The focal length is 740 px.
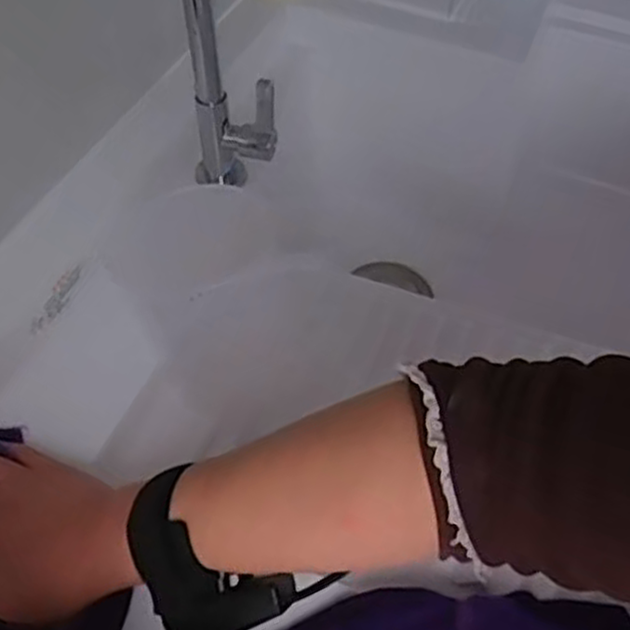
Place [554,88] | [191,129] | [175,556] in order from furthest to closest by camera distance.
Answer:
[554,88] > [191,129] > [175,556]

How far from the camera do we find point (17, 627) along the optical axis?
44.3 centimetres

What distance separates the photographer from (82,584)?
0.430m

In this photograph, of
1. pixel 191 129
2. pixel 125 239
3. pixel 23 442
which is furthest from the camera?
pixel 191 129

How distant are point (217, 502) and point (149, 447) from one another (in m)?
0.189

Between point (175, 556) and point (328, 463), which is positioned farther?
point (175, 556)

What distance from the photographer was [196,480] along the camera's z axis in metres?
0.396

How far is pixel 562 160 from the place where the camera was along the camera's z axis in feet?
3.407

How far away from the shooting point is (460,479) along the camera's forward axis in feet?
1.018

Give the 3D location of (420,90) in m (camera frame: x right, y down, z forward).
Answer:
(0.134, -0.287, 0.930)

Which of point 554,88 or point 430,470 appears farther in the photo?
point 554,88

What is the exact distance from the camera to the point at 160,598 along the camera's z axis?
40.8 cm

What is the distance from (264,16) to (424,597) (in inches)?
27.11

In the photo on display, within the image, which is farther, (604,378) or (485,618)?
(485,618)

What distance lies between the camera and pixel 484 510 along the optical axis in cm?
30.6

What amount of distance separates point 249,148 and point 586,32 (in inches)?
21.86

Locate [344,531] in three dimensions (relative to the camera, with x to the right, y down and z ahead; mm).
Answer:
(14, 97, 344)

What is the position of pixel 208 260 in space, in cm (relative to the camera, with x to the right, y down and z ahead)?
(-9.0, -4.7, 63.2)

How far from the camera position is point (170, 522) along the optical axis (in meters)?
0.397

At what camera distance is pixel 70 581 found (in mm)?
431

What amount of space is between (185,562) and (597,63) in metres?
0.833

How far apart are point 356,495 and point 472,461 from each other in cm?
6.0
